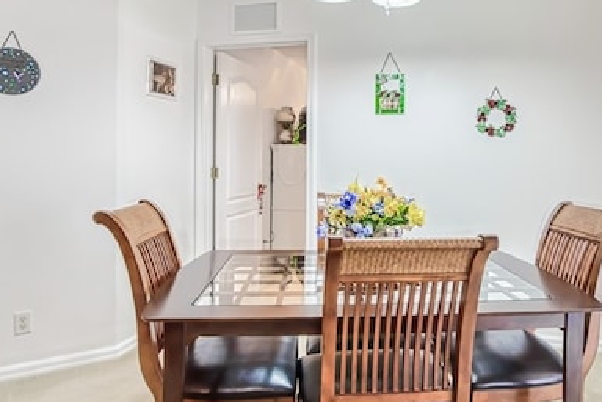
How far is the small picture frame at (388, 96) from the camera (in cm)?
358.9
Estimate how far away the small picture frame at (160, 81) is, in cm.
351.4
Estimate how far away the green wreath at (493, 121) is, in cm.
344.3
